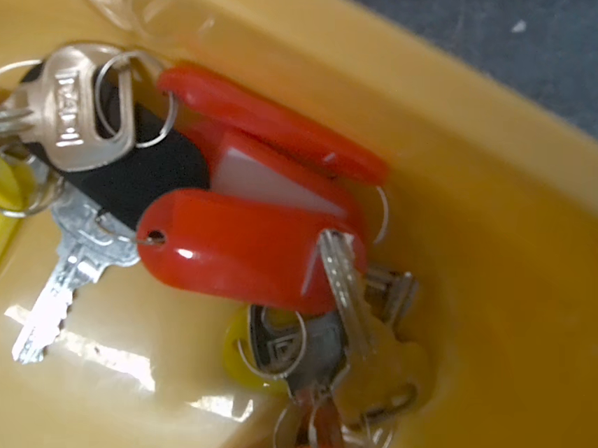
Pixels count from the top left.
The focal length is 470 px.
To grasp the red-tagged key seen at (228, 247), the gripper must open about 0.019 metres.
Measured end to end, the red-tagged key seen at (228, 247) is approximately 0.038 metres.
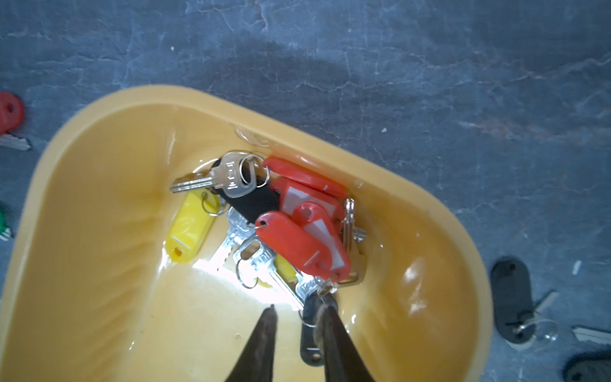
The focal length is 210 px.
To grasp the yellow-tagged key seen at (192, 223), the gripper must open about 0.021 metres.
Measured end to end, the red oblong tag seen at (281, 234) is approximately 0.052 metres.
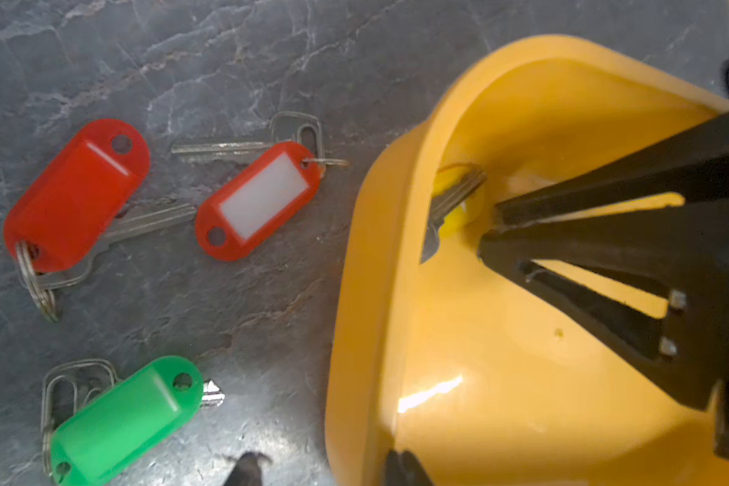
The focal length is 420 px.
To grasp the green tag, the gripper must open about 0.022 metres.
